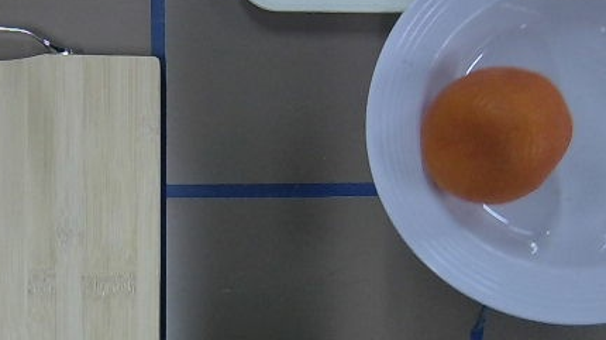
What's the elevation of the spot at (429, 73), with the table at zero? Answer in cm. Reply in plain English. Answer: It's 5.6 centimetres up.
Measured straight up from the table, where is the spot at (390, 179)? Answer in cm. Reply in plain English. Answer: Its height is 6.1 centimetres.
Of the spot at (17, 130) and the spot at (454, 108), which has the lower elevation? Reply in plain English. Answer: It's the spot at (17, 130).
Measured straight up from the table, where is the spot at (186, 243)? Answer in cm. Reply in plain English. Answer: It's 0.0 centimetres up.
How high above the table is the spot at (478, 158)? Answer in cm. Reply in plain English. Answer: Its height is 8.2 centimetres.
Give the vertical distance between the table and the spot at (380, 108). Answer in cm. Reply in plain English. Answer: Its height is 6.0 centimetres.
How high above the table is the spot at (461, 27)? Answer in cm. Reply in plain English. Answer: It's 5.8 centimetres up.
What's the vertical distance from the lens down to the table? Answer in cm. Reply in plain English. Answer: The camera is at 47.4 centimetres.
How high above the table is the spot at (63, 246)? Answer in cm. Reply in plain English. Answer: Its height is 1.5 centimetres.
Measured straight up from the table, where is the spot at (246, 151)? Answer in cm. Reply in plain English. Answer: It's 0.0 centimetres up.
